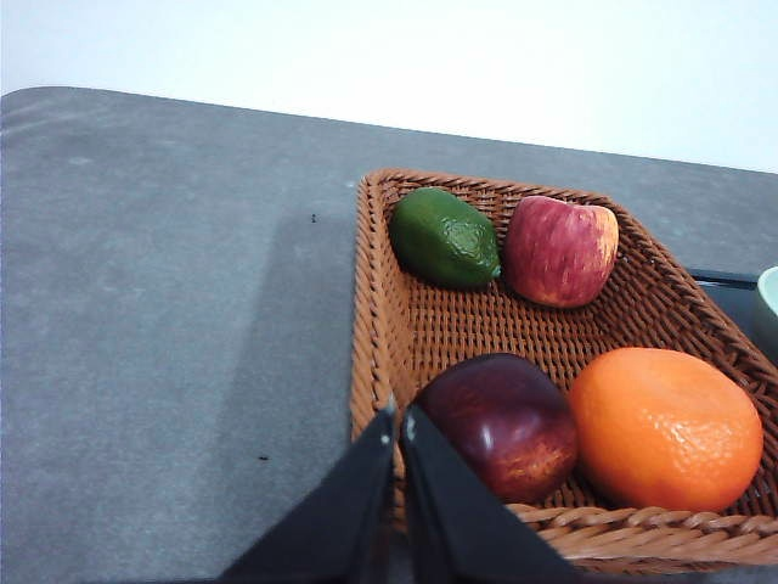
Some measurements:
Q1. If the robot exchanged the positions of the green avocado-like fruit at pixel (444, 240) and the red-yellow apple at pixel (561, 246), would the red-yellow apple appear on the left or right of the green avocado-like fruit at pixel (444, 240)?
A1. left

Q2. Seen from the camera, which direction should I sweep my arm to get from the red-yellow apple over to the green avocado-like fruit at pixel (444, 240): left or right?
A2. left

